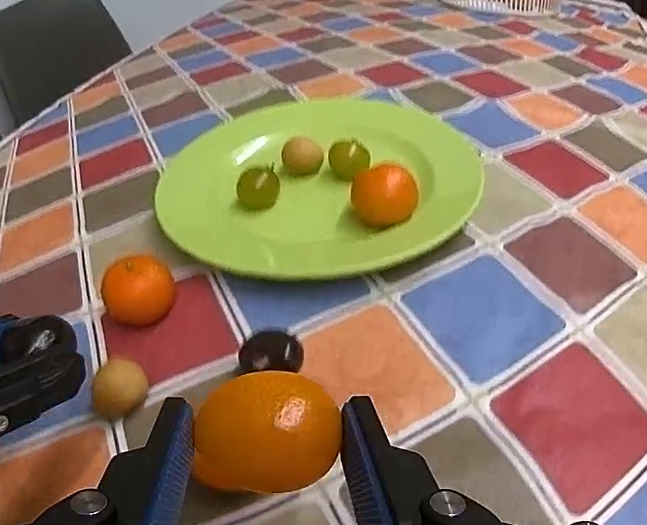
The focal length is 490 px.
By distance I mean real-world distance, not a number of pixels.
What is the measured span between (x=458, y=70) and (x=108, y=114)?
0.397 meters

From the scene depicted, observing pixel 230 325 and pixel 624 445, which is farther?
pixel 230 325

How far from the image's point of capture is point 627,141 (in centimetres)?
37.5

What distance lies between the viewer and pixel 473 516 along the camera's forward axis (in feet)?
0.249

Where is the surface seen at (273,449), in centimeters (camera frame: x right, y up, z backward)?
(-1.1, -4.5, -11.2)

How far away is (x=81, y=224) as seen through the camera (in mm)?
336

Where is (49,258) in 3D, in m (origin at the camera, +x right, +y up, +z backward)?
(-0.191, 0.004, -0.308)

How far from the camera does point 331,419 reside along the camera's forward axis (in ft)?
0.395

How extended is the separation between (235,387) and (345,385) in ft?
0.341

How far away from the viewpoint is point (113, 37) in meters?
1.093

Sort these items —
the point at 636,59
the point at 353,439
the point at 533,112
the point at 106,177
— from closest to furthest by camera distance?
1. the point at 353,439
2. the point at 106,177
3. the point at 533,112
4. the point at 636,59

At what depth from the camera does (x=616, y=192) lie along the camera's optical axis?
12.43 inches

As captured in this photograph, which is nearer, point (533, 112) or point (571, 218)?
point (571, 218)

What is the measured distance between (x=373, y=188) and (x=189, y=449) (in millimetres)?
193

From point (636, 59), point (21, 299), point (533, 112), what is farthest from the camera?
point (636, 59)

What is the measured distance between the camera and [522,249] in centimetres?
27.7

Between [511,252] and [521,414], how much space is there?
0.109 m

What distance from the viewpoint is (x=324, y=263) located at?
253mm

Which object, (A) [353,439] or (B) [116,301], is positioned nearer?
(A) [353,439]

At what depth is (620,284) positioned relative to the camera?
24.9 centimetres

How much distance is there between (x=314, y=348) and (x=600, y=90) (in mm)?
449

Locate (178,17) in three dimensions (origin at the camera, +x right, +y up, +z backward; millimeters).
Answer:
(-478, 852, -1503)

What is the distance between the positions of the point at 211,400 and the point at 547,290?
0.658 ft
